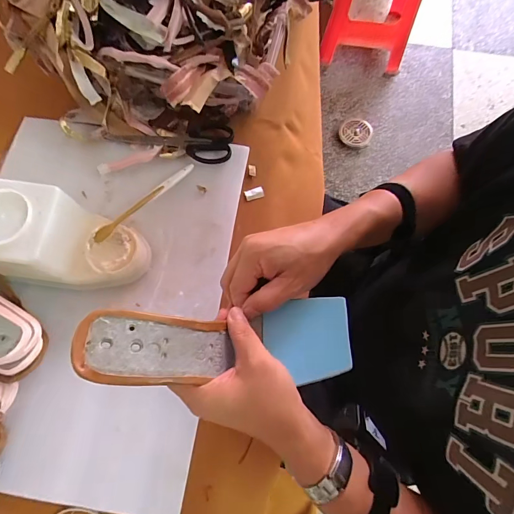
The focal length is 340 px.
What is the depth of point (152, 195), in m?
0.479
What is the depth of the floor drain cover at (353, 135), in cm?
139.5
